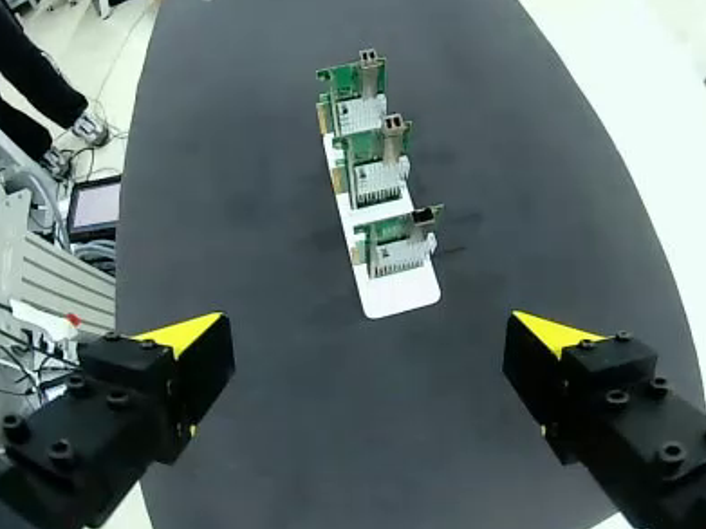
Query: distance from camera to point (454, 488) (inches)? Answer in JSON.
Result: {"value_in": 13.1}
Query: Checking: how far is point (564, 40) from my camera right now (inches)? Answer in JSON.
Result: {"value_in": 56.8}
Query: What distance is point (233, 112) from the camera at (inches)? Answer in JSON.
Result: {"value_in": 18.5}
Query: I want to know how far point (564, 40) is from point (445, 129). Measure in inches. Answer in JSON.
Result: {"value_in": 64.8}
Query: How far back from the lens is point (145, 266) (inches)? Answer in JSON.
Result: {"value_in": 16.3}
